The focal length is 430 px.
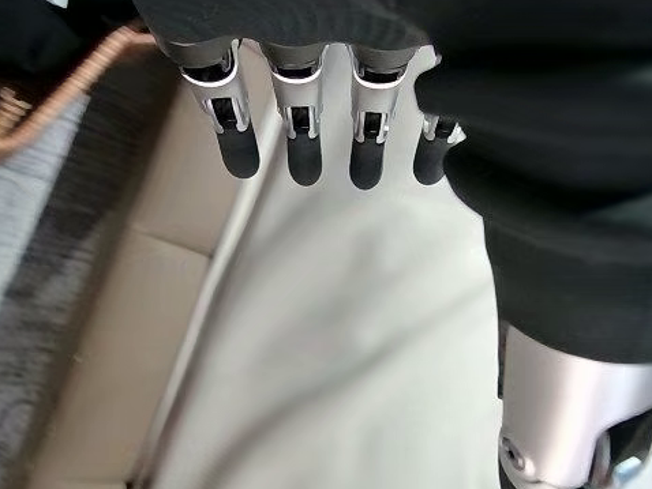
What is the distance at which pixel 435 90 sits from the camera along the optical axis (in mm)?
65

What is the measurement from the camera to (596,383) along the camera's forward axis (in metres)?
0.065

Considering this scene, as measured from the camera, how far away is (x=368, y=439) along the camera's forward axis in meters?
0.324

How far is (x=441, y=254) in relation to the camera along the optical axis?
0.352m

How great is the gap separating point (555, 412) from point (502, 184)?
4.0cm

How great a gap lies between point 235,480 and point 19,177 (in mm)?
416

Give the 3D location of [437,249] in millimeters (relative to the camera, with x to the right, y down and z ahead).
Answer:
(92, 5, 354)

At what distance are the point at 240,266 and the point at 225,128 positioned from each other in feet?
0.839

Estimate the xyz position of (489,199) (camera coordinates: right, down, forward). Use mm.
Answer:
(24, -7, 64)

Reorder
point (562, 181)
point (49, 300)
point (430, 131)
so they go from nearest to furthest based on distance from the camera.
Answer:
1. point (562, 181)
2. point (430, 131)
3. point (49, 300)

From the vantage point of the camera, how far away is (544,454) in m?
0.075

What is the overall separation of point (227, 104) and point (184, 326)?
30.4 cm

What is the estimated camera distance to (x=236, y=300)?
0.376 meters

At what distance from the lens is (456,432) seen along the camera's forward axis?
325 millimetres

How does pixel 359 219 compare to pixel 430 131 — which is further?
pixel 359 219

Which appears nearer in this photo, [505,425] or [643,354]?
[643,354]

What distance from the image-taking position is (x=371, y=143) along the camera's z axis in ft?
0.552

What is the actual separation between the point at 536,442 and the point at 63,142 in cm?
58.3

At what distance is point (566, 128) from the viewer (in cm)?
5.0

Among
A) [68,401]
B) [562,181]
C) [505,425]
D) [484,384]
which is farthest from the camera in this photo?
[68,401]

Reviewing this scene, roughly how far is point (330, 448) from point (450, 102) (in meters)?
0.319

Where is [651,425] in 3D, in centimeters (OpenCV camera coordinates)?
(5.4, 3.0, 6.9)

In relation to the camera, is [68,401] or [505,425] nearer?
[505,425]
